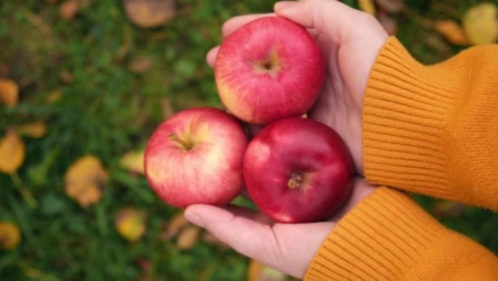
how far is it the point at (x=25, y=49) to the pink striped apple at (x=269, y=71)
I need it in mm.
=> about 269 millimeters
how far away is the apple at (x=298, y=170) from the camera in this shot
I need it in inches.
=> about 22.7 inches
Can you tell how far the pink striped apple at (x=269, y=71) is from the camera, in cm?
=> about 58.7 centimeters
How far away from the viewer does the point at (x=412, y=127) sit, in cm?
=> about 57.8 centimeters
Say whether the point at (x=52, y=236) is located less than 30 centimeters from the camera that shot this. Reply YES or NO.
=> NO
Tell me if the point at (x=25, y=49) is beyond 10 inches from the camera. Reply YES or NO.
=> YES
